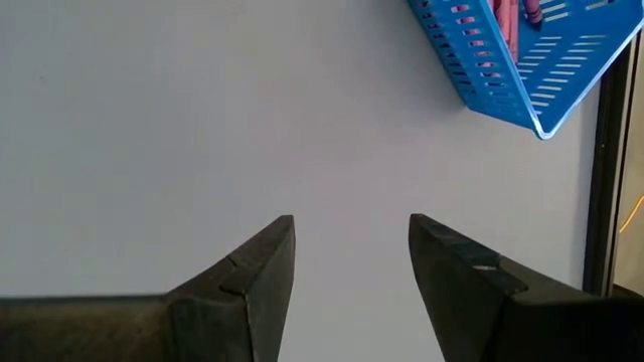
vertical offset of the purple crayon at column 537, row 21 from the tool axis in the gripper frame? up 3.2 inches
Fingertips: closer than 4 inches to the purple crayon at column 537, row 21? no
